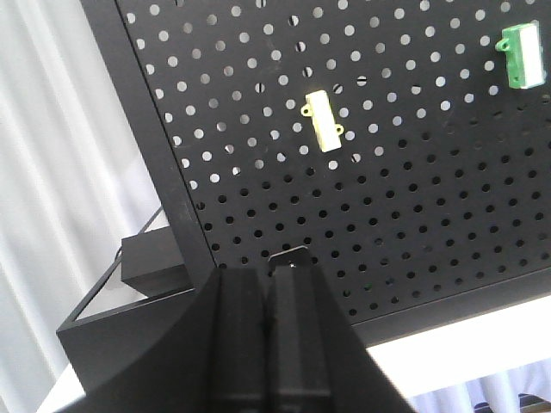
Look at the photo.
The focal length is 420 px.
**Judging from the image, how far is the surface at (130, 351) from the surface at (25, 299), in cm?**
85.7 cm

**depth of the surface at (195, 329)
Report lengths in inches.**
3.1 in

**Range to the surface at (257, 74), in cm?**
26.4 cm

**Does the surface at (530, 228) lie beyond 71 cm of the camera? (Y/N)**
N

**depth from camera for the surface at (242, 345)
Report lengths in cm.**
7.9 cm

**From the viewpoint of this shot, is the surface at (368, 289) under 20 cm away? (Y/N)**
N

